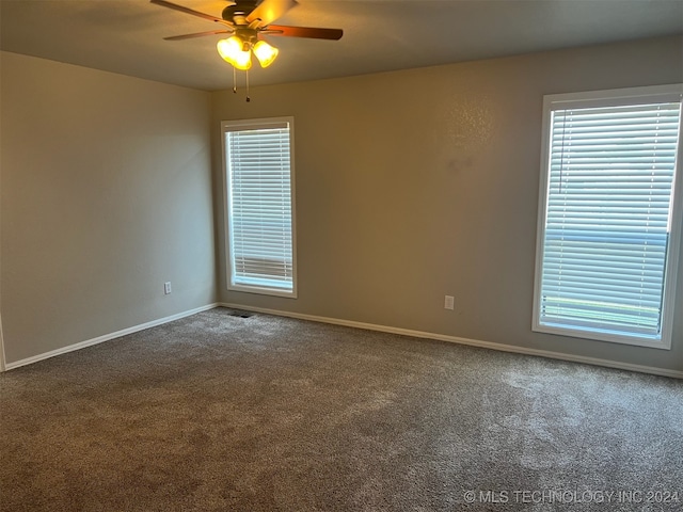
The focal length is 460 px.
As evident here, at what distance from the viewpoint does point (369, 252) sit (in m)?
4.61

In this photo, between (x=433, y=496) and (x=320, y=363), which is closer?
(x=433, y=496)

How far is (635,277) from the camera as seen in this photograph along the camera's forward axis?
3.54 metres

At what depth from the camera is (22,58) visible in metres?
3.60

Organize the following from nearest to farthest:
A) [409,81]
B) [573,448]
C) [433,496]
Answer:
1. [433,496]
2. [573,448]
3. [409,81]

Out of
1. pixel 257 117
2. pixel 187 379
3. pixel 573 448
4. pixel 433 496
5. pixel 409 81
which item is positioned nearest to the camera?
pixel 433 496

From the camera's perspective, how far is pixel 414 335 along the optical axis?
4477 millimetres

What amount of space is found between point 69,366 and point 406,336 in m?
2.94

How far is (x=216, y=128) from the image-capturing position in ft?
17.5

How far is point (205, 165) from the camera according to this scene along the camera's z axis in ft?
17.5

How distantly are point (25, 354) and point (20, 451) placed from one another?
4.97ft

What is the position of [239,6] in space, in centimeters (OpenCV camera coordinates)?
(-55, -135, 248)

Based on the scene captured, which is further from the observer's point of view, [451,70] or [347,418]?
[451,70]

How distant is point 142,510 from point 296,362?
5.96 ft

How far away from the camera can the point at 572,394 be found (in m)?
3.22

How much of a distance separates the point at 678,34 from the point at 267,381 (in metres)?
3.83

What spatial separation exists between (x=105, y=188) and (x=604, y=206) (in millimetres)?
4315

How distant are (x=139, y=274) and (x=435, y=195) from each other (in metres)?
3.05

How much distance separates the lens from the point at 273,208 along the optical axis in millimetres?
5141

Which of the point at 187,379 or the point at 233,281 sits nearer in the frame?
the point at 187,379

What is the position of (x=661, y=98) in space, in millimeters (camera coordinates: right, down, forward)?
(2306, -1135, 3311)

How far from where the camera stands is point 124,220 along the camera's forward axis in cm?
447

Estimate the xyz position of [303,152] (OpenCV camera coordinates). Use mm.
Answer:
(-398, -1092, 4816)
